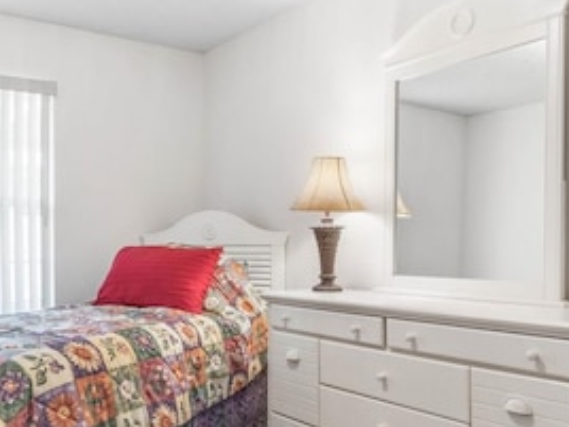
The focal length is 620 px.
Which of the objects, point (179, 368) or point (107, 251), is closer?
point (179, 368)

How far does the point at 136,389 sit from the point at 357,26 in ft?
6.86

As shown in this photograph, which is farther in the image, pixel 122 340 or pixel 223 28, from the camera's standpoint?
pixel 223 28

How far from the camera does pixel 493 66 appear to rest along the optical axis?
8.60 ft

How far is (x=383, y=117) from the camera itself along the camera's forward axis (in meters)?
3.13

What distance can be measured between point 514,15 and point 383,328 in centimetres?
128

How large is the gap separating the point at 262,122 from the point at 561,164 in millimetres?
1978

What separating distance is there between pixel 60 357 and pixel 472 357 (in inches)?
55.0

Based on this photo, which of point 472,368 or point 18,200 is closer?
point 472,368

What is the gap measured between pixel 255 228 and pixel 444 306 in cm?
170

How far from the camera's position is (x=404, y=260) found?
294 centimetres

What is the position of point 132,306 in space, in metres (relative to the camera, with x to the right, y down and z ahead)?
(-0.81, 0.50, 3.19)

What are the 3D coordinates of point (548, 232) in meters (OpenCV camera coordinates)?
(0.94, 0.08, 2.37)

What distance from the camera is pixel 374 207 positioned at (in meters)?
3.15

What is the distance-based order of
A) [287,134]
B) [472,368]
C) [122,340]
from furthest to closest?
[287,134], [122,340], [472,368]

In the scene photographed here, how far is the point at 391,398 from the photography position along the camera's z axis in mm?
2247

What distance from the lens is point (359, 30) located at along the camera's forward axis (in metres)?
3.29

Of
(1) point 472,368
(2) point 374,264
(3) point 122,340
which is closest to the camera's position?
(1) point 472,368

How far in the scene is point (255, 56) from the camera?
158 inches

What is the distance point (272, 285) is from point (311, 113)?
3.26ft

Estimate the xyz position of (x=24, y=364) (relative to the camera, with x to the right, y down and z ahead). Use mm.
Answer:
(-873, 505, 1975)

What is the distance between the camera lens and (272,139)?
3858 millimetres

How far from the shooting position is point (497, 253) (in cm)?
254
